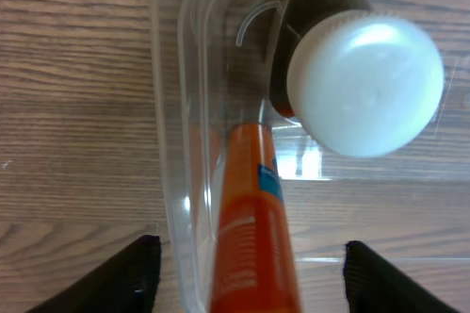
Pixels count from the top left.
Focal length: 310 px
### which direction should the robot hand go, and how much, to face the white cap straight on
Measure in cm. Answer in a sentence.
Getting the TCP in line with the white cap takes 2.2 cm right and 5.9 cm up.

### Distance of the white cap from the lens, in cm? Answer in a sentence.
Relative to the camera, the white cap sits at a depth of 5.7 cm.

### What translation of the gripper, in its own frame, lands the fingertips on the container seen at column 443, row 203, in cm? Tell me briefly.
Go 13.7 cm right, 6.0 cm down and 10.4 cm forward.

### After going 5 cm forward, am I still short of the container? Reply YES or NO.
YES

